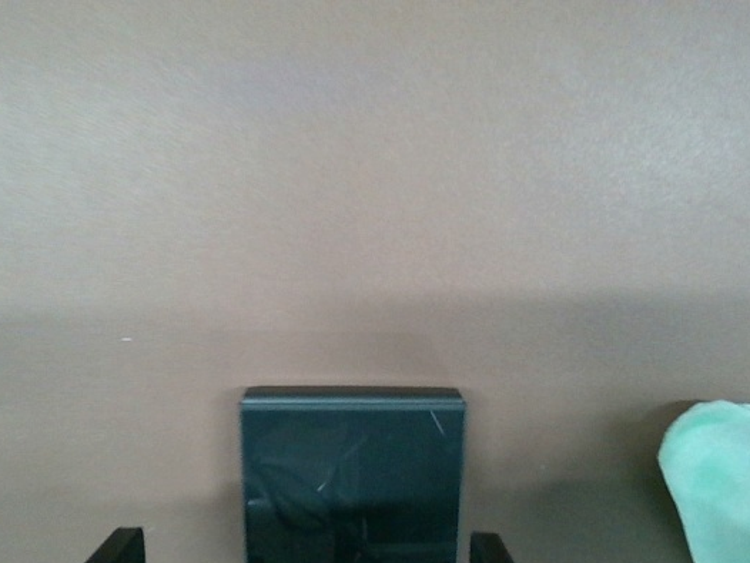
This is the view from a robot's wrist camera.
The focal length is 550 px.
- Is the point at pixel (352, 506) left or right of the robot hand?
- right
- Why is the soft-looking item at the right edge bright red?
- It isn't red; the soft-looking item at the right edge is a pale mint green.
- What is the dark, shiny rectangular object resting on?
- A plain brownish-gray surface
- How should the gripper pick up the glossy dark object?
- Close the jaws gently on its opposite sides, since its smooth surface could slip or get scratched.
